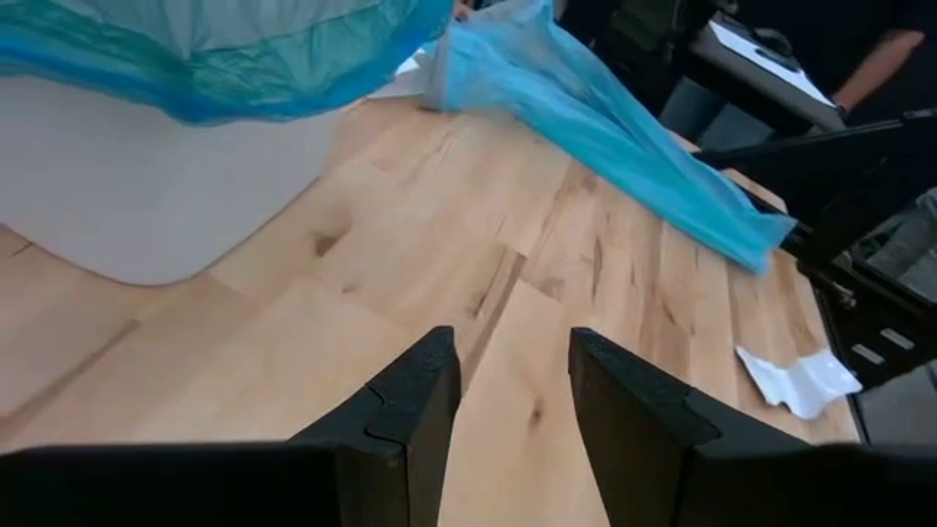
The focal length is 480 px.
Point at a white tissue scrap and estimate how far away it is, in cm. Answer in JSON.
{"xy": [805, 387], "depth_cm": 43.7}
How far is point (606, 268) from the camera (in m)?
0.461
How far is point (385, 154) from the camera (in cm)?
43.7
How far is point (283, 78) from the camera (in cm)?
17.4
